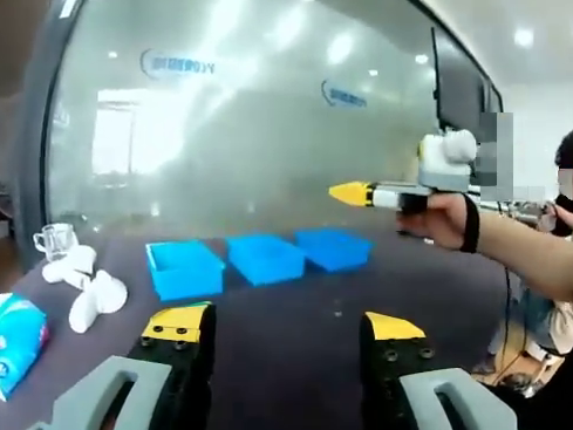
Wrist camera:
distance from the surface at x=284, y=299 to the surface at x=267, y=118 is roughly 58.9 cm
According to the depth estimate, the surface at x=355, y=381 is 20.7 cm from the camera.
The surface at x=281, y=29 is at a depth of 71.6 cm.
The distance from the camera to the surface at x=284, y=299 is 38.9 cm.
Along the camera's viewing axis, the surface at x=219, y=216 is 75.0 cm out.
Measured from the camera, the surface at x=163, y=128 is 61.4 cm away.
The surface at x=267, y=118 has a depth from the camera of 76.6 cm.
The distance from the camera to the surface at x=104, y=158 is 54.6 cm.
